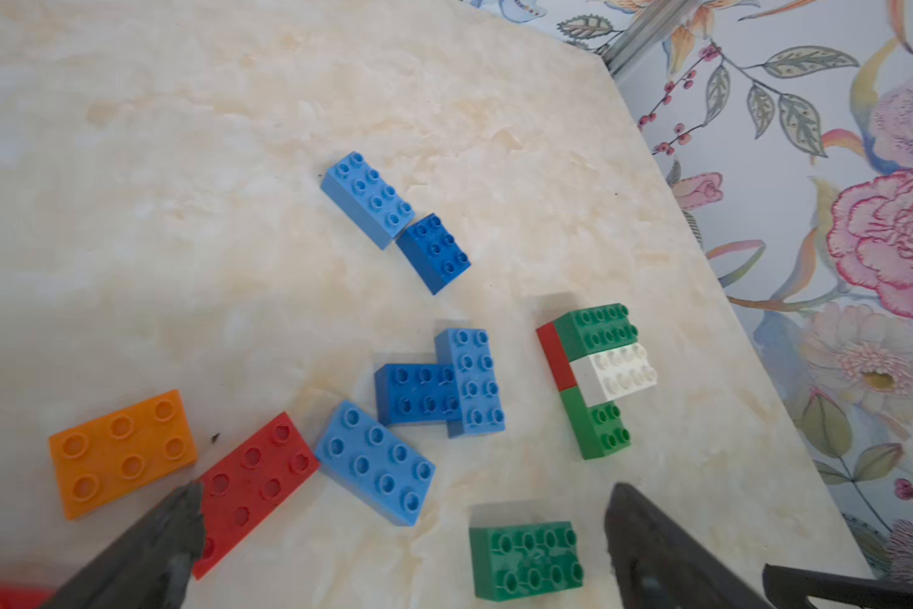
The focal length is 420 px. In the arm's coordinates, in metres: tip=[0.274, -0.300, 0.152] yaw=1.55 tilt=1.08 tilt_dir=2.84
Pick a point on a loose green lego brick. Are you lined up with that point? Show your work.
Loose green lego brick: pixel (527, 561)
Going straight down, the gripper lands at: (276, 527)
Offset right in the picture ≈ 0.133 m
Offset up in the picture ≈ -0.014 m
Picture right, in the arm's axes = (cos(yaw), sin(yaw)) = (cos(1.55), sin(1.55)) = (0.021, 1.000)
Picture up, in the arm's axes = (-sin(yaw), cos(yaw)) = (-1.000, 0.021)
Move = offset right × picture right + offset up × picture up = 0.133 × (0.021, 1.000) + (-0.014) × (-1.000, 0.021) = (0.017, 0.133) m
Goal = tip + move = (0.274, -0.300) + (0.017, 0.133) = (0.291, -0.167) m
Distance to move = √(0.017² + 0.133²) = 0.134 m
Lined up (within 0.02 m)? 0.134 ≥ 0.02, so no
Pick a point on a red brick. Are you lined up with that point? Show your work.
Red brick: pixel (254, 491)
Going straight down, the gripper lands at: (276, 527)
Offset right in the picture ≈ -0.015 m
Offset up in the picture ≈ 0.012 m
Picture right, in the arm's axes = (cos(yaw), sin(yaw)) = (cos(1.55), sin(1.55)) = (0.021, 1.000)
Picture up, in the arm's axes = (-sin(yaw), cos(yaw)) = (-1.000, 0.021)
Move = offset right × picture right + offset up × picture up = -0.015 × (0.021, 1.000) + 0.012 × (-1.000, 0.021) = (-0.012, -0.015) m
Goal = tip + move = (0.274, -0.300) + (-0.012, -0.015) = (0.262, -0.315) m
Distance to move = √((-0.012)² + (-0.015)²) = 0.019 m
Lined up (within 0.02 m)? 0.019 < 0.02, so yes
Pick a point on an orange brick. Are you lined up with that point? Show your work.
Orange brick: pixel (123, 452)
Going straight down, the gripper lands at: (276, 527)
Offset right in the picture ≈ -0.070 m
Offset up in the picture ≈ 0.024 m
Picture right, in the arm's axes = (cos(yaw), sin(yaw)) = (cos(1.55), sin(1.55)) = (0.021, 1.000)
Picture up, in the arm's axes = (-sin(yaw), cos(yaw)) = (-1.000, 0.021)
Move = offset right × picture right + offset up × picture up = -0.070 × (0.021, 1.000) + 0.024 × (-1.000, 0.021) = (-0.025, -0.069) m
Goal = tip + move = (0.274, -0.300) + (-0.025, -0.069) = (0.249, -0.369) m
Distance to move = √((-0.025)² + (-0.069)²) = 0.073 m
Lined up (within 0.02 m)? 0.073 ≥ 0.02, so no
